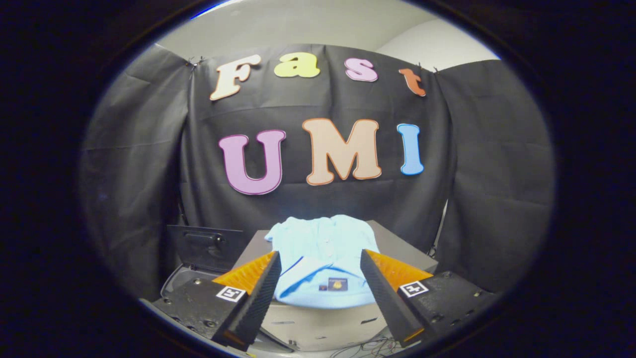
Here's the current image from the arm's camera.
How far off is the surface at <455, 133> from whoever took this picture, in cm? 73.1 cm
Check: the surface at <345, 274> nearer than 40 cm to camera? yep
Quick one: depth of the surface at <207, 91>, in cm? 51.6 cm
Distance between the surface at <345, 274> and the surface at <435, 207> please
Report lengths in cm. 87.2 cm
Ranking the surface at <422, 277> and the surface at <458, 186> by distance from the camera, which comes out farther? the surface at <458, 186>
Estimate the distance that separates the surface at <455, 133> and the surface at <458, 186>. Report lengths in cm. 39.5 cm
